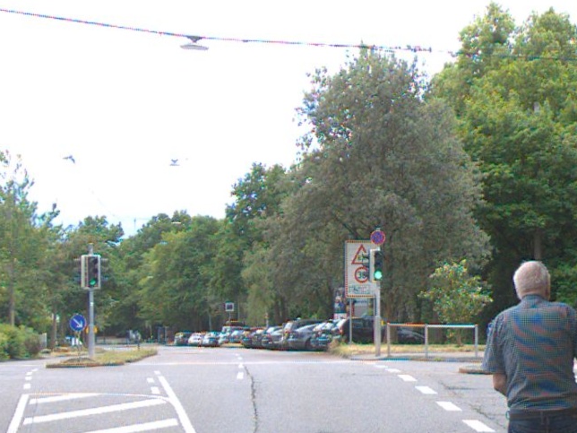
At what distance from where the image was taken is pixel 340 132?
52719mm

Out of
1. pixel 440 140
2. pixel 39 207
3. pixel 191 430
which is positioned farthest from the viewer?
pixel 39 207

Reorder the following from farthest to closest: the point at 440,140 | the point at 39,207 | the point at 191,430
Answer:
the point at 39,207, the point at 440,140, the point at 191,430

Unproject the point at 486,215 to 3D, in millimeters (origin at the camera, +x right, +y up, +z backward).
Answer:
(8335, 69, -61013)

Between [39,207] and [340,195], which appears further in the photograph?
[39,207]

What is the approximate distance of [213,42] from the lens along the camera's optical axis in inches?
1115

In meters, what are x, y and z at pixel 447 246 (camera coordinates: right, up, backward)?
(5.70, -1.02, -51.73)

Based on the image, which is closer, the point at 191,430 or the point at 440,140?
the point at 191,430

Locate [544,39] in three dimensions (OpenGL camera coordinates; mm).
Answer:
(13958, 9219, -78811)

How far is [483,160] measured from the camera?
6208cm

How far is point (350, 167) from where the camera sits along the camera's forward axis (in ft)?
175

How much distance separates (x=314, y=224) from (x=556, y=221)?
13.2 m

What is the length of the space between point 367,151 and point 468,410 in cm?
3059

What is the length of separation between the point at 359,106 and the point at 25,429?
34444mm

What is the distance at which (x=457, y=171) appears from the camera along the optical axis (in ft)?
172

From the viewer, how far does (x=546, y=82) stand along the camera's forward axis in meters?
72.1

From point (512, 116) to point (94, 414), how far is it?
42505 mm

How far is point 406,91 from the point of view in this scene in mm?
51139

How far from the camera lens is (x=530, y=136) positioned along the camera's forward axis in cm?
5987

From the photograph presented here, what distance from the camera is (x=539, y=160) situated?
5975 cm

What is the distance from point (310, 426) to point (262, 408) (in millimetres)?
2764

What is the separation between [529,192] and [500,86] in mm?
10908
